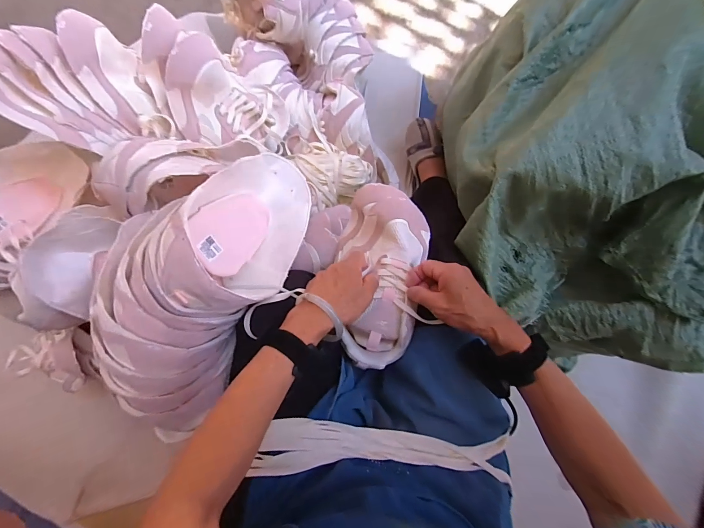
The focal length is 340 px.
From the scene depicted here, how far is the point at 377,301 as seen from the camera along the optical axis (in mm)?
452

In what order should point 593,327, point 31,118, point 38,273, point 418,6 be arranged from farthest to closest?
point 418,6 > point 593,327 > point 38,273 > point 31,118

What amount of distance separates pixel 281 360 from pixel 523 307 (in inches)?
16.54

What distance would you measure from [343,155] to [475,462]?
0.563m

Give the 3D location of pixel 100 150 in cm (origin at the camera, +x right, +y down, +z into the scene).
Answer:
(-33.7, -15.2, 45.2)

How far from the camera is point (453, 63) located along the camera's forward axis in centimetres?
95.2

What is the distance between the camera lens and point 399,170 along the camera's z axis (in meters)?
0.870

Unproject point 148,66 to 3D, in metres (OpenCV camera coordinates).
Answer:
(-0.270, -0.262, 0.447)

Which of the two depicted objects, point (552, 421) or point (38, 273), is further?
point (38, 273)

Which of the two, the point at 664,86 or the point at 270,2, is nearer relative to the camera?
the point at 664,86

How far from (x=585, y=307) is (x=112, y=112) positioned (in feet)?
2.540

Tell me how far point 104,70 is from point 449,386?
2.017 ft

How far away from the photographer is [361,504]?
1.149ft

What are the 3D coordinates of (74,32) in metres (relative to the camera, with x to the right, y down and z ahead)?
(-0.334, -0.280, 0.407)

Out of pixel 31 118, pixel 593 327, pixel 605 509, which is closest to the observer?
pixel 605 509

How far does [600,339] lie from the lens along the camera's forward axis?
582 mm

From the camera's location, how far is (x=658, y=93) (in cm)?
41.5

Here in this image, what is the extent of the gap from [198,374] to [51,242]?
0.272 metres

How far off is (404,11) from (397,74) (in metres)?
0.226

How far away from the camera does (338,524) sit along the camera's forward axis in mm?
325

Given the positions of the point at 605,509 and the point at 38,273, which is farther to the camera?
the point at 38,273

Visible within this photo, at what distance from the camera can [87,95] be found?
0.439m

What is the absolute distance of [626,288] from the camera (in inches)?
21.45
